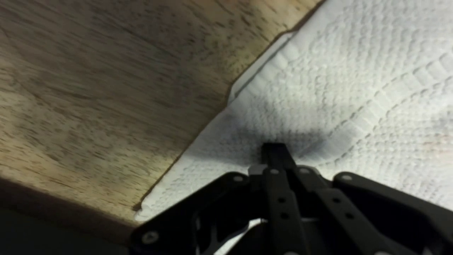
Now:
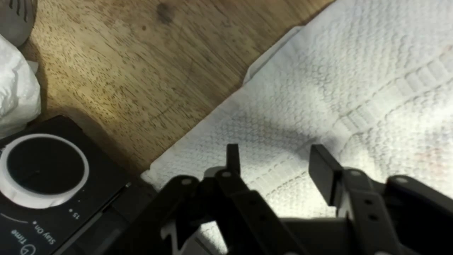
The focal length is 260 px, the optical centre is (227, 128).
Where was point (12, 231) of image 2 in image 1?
out of view
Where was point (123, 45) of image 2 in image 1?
out of view
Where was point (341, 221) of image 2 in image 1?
on the gripper
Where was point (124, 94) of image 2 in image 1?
out of view
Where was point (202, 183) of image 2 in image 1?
on the gripper
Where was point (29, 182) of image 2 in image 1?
out of view
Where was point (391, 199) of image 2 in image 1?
on the gripper
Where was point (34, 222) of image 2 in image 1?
out of view
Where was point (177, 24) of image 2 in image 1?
out of view
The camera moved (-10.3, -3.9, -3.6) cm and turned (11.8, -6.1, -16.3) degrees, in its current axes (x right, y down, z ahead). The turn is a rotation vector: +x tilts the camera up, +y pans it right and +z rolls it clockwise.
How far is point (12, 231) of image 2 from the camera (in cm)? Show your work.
Same point in image 1: out of view, so can't triangulate
Estimated depth: about 13.1 cm
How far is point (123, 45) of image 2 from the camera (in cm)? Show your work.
Same point in image 1: out of view, so can't triangulate
Estimated depth: about 18.9 cm
